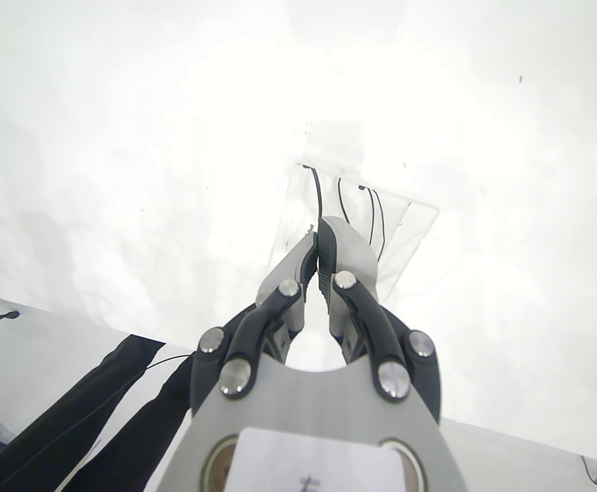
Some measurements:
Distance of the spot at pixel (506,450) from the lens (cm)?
about 117.3 cm

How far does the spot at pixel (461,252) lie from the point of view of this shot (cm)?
about 17.0 cm

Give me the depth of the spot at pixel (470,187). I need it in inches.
about 5.9 in

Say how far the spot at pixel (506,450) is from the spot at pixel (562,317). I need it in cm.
about 177.7 cm

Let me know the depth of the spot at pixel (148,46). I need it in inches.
about 5.9 in

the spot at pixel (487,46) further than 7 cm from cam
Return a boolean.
true

